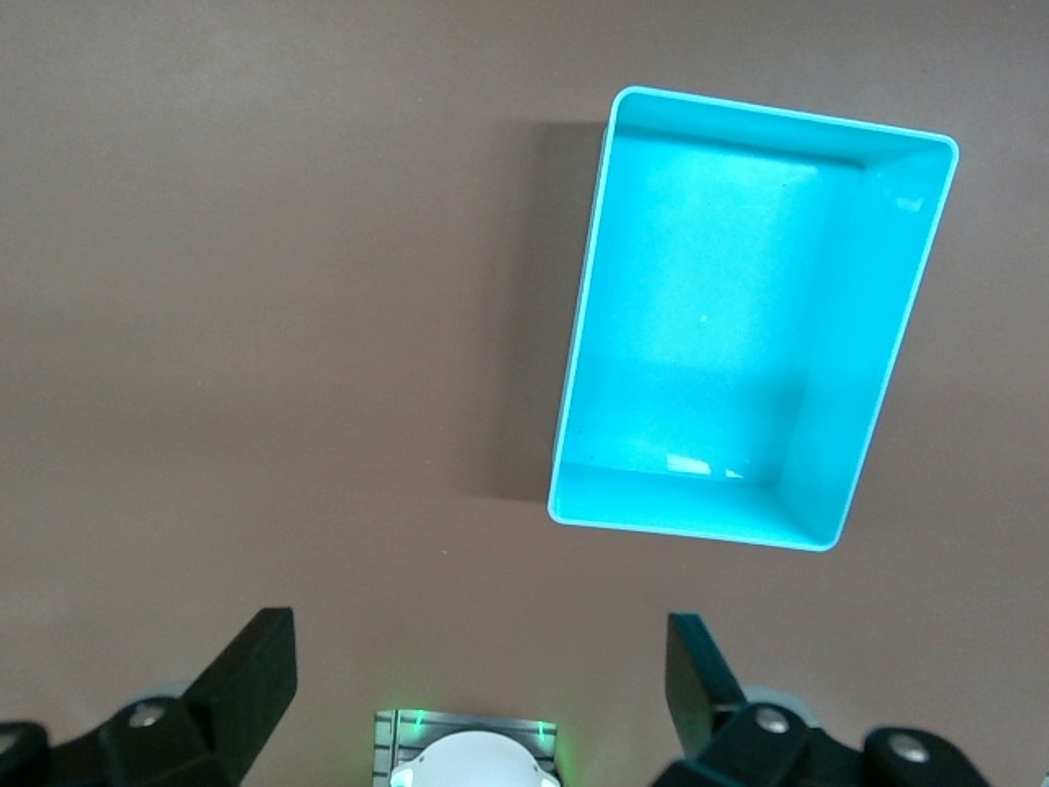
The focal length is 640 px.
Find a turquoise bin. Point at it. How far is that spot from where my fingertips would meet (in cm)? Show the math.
Where the fingertips would meet: pixel (486, 627), depth ≈ 16.4 cm
Turquoise bin: pixel (759, 245), depth ≈ 54.3 cm
Forward = object depth - fingertip depth = 54.3 - 16.4 = 37.9 cm
Right of the fingertips ≈ 20.9 cm
Down from the fingertips ≈ -18.9 cm
Straight-line distance = √(forward² + right² + down²) = √(37.9² + 20.9² + (-18.9)²) = 47.2 cm
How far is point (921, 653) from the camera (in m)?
0.67
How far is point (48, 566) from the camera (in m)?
0.62
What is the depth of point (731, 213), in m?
0.54
